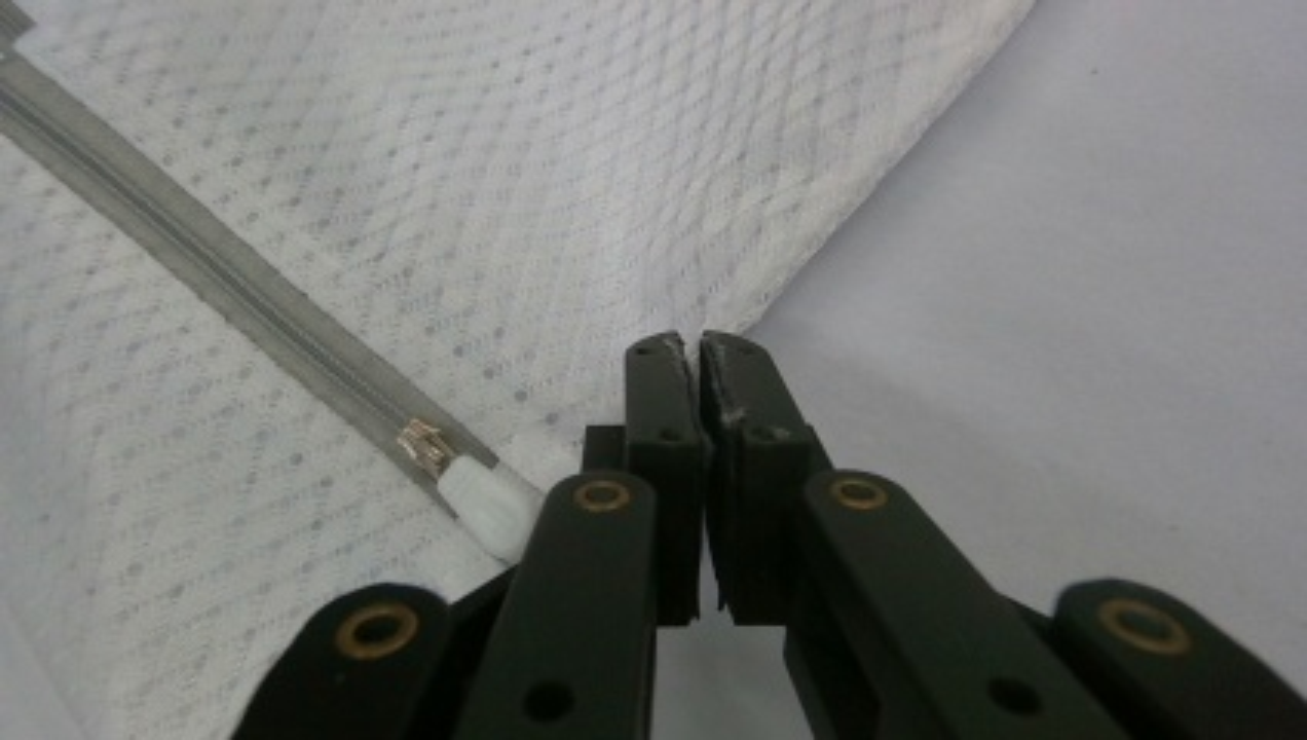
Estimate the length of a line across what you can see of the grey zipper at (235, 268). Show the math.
Actual size ≈ 1.4 cm
Edges: (207, 301), (251, 250)
Size in pixels = sqrt((251 - 207)^2 + (301 - 250)^2) = 67 px
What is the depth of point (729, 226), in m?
0.117
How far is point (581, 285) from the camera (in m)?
0.122
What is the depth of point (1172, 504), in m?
0.103
